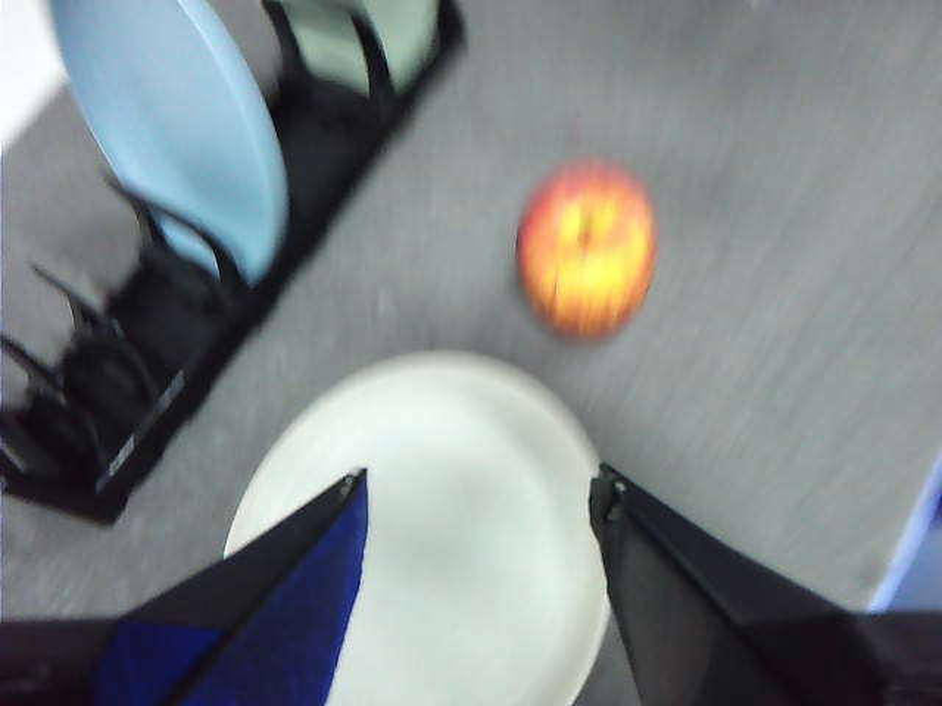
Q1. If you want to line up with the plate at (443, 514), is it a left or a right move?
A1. left

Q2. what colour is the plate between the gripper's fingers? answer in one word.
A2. white

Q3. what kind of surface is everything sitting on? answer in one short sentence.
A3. everything is on a plain grey surface.

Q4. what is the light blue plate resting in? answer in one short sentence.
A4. the light blue plate is in a black rack.

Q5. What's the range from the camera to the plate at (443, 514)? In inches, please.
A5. 13.6

